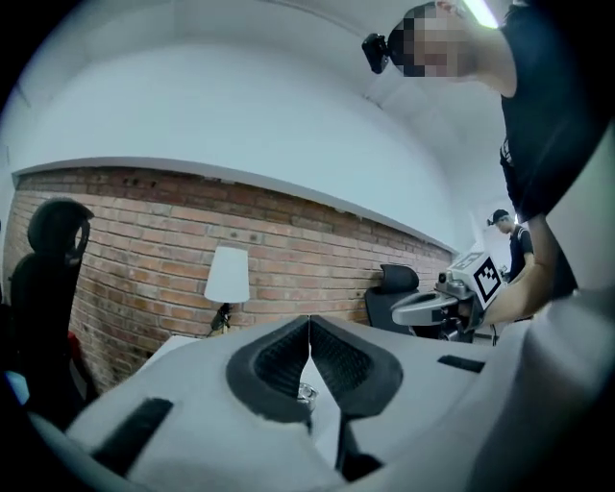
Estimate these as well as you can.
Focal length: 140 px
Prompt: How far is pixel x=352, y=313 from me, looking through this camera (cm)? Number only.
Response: 77.3

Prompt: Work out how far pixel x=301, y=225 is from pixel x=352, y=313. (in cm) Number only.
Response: 58.3

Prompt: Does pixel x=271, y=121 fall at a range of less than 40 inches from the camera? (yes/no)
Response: yes

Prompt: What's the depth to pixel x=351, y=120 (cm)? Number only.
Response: 86.1

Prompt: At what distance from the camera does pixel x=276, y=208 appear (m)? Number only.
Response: 0.699

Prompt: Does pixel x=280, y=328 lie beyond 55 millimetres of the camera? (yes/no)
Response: yes

